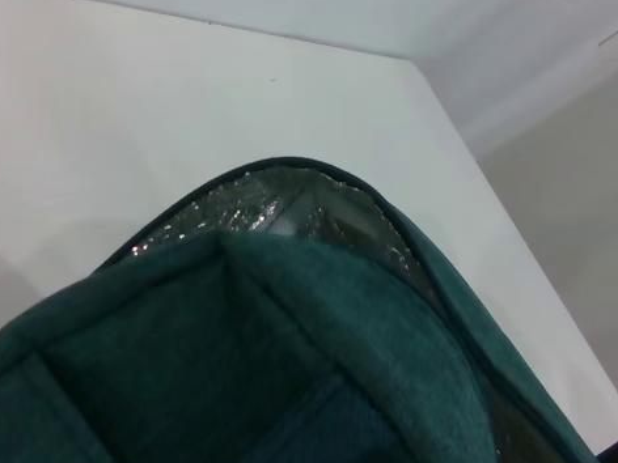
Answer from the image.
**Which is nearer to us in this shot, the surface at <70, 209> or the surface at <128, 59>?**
The surface at <70, 209>

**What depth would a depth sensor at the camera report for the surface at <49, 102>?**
Approx. 419 millimetres

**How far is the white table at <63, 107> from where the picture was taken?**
Approx. 426 millimetres

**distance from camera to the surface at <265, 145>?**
Approx. 567 millimetres

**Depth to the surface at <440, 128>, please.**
Approx. 857 millimetres

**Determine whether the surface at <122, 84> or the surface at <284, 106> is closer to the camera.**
The surface at <122, 84>

